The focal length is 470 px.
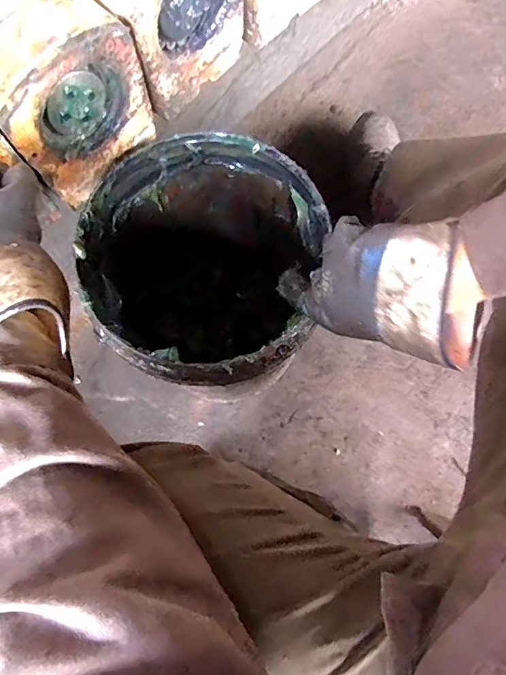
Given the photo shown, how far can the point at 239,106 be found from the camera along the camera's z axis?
86.4cm

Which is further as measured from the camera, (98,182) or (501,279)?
(98,182)

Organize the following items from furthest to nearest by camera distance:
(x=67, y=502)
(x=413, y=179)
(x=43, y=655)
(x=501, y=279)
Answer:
(x=413, y=179) > (x=501, y=279) > (x=67, y=502) > (x=43, y=655)

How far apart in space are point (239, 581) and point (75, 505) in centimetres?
12.8

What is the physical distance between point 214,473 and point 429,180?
0.51 m

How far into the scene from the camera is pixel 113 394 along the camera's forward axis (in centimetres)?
82.5

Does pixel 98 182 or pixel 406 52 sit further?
pixel 406 52

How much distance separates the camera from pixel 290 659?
0.31 m

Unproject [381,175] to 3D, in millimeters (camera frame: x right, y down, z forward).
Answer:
(199, -252, 733)

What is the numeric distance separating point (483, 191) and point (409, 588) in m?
0.39

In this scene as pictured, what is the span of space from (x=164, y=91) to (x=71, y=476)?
1.580ft

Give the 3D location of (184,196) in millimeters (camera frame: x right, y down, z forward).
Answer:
(-99, -204, 684)

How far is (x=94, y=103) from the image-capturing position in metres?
0.50

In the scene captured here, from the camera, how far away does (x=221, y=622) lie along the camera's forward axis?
272 mm

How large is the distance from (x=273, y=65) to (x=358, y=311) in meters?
0.67

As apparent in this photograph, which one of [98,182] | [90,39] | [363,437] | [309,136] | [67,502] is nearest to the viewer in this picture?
[67,502]

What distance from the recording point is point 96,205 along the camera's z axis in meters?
0.56

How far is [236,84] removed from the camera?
0.82 meters

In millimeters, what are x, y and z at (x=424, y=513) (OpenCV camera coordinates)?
(278, 286, 767)

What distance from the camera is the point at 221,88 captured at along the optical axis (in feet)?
2.62

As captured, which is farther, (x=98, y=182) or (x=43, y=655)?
(x=98, y=182)

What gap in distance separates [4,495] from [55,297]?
0.389 ft

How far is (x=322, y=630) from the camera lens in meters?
0.33
